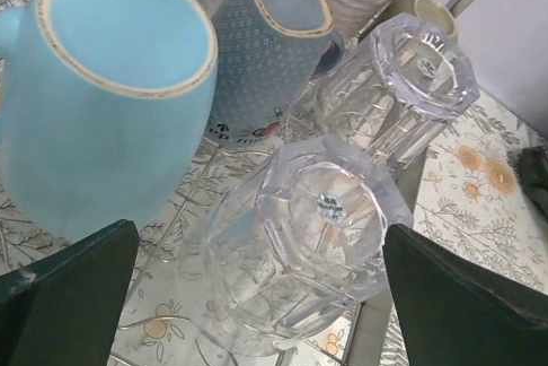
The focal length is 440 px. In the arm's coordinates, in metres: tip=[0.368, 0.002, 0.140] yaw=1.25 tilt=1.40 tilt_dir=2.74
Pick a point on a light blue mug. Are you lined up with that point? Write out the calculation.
Light blue mug: pixel (109, 54)
Going straight down, the gripper lands at: (161, 311)
Gap right in the picture: about -0.058 m
Gap up in the picture: about 0.042 m
Picture right, in the arm's axes = (cos(yaw), sin(yaw)) = (cos(1.25), sin(1.25)) = (0.315, 0.949)
Picture up, in the arm's axes = (-sin(yaw), cos(yaw)) = (-0.949, 0.315)
Move = gap right * picture right + gap up * picture up = -0.058 * (0.315, 0.949) + 0.042 * (-0.949, 0.315) = (-0.058, -0.042) m
Goal = tip + move = (0.368, 0.002) + (-0.058, -0.042) = (0.310, -0.040) m
Distance to move = sqrt((-0.058)^2 + (-0.042)^2) = 0.072 m
Lined up (within 0.02 m)? 0.072 >= 0.02, so no
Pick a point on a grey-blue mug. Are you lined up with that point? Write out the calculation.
Grey-blue mug: pixel (277, 37)
Going straight down, the gripper lands at: (161, 311)
Gap right in the picture: about 0.009 m
Gap up in the picture: about 0.096 m
Picture right, in the arm's axes = (cos(yaw), sin(yaw)) = (cos(1.25), sin(1.25)) = (0.315, 0.949)
Picture up, in the arm's axes = (-sin(yaw), cos(yaw)) = (-0.949, 0.315)
Move = gap right * picture right + gap up * picture up = 0.009 * (0.315, 0.949) + 0.096 * (-0.949, 0.315) = (-0.088, 0.039) m
Goal = tip + move = (0.368, 0.002) + (-0.088, 0.039) = (0.280, 0.041) m
Distance to move = sqrt((-0.088)^2 + 0.039^2) = 0.096 m
Lined up (within 0.02 m)? 0.096 >= 0.02, so no
